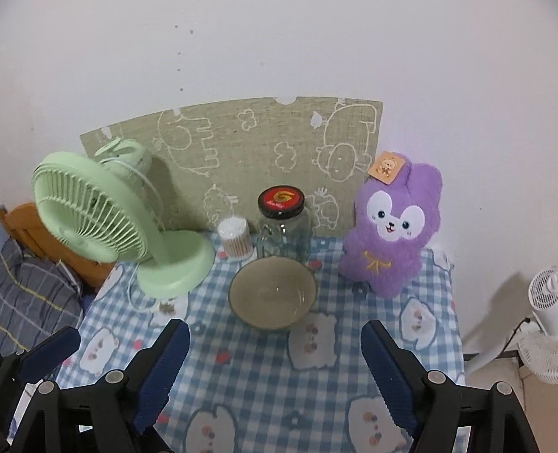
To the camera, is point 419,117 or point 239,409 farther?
point 419,117

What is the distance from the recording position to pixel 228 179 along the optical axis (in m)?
0.471

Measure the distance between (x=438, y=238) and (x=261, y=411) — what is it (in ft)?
1.494

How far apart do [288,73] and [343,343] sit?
0.401 metres

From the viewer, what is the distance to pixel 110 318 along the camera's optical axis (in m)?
0.414

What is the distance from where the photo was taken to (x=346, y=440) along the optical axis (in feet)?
0.808

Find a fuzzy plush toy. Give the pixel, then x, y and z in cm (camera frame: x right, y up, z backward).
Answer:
(391, 239), at (16.4, -1.6, -35.6)

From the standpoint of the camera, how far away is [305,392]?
1.001ft

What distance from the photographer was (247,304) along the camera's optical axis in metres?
0.371

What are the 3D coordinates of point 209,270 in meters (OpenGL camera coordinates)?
(-0.134, -0.084, -0.485)

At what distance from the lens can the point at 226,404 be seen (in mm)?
299

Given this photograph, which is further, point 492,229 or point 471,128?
point 492,229

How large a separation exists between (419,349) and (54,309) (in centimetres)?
110.7

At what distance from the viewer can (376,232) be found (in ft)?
1.209

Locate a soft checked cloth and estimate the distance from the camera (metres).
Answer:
(260, 379), 0.327 metres

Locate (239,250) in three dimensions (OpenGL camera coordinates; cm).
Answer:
(-7.5, -4.5, -48.5)

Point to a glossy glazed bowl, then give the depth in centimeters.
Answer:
(271, 298), 39.8 centimeters

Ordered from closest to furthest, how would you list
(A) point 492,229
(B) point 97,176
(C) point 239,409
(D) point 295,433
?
(B) point 97,176
(D) point 295,433
(C) point 239,409
(A) point 492,229

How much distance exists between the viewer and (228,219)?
485mm

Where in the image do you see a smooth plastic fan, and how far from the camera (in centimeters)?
(107,226), 26.9 centimeters

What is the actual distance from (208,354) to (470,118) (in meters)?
0.550

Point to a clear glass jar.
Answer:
[283, 234]
